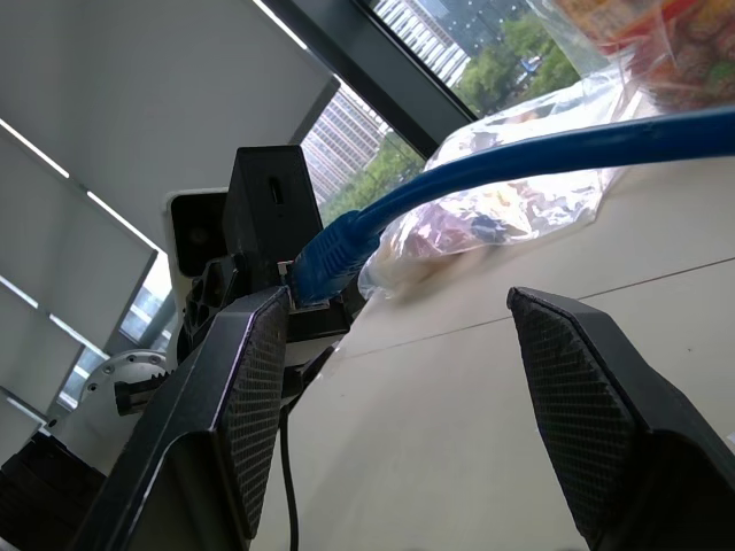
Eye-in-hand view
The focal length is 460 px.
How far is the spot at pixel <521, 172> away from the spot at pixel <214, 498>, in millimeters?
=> 64 millimeters
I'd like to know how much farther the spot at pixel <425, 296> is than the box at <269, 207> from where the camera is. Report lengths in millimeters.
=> 414 millimeters
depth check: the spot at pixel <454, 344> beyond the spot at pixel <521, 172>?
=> yes
